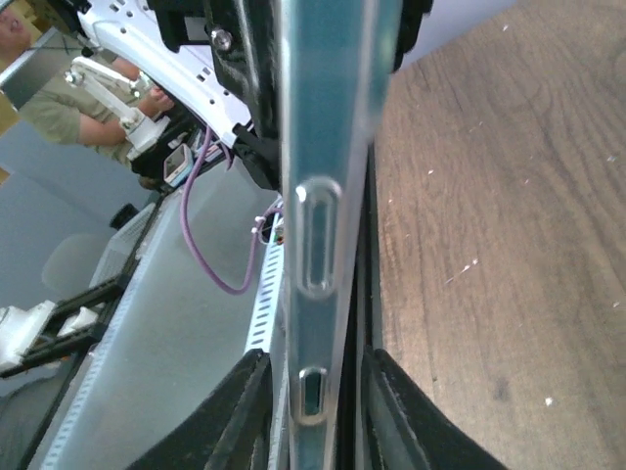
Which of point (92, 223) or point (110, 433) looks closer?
point (110, 433)

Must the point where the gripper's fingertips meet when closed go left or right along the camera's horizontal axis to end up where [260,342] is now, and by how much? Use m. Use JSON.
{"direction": "left", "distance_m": 0.058}

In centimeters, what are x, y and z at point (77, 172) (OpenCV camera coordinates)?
(-198.2, -52.7, 321.2)

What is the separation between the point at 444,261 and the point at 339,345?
29.7cm

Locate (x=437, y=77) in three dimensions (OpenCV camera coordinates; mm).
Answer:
(181, -225, 543)

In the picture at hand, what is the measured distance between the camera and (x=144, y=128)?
1.355 m

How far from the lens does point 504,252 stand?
12.54 inches

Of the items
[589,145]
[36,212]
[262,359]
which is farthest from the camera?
[36,212]

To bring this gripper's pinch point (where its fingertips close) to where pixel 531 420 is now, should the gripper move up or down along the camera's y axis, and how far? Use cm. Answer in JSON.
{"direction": "down", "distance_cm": 8.2}

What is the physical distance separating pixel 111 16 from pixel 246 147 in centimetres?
18.3

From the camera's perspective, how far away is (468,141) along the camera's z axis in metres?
0.426

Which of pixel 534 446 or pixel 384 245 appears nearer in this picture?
pixel 534 446

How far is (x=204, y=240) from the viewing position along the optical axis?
2.214ft

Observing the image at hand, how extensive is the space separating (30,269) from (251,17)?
332.0 centimetres

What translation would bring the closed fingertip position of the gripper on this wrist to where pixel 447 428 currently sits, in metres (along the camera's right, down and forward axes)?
(0.020, -0.004, -0.036)

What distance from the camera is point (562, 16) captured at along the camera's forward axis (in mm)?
459

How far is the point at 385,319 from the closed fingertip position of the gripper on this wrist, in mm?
267

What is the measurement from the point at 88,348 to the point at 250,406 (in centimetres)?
76.9

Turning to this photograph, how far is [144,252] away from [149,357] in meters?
0.327

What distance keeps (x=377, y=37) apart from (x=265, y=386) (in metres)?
0.062

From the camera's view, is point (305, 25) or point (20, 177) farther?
point (20, 177)

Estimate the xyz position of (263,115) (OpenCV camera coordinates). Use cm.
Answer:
(-1.0, -2.6, 8.4)

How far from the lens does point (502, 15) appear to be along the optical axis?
0.540 meters

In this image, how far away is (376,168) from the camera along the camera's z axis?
0.500 m

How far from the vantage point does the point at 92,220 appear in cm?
329.3

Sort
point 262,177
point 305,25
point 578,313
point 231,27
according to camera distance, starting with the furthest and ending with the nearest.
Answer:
point 262,177 > point 578,313 > point 231,27 > point 305,25

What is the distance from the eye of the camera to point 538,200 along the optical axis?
0.328m
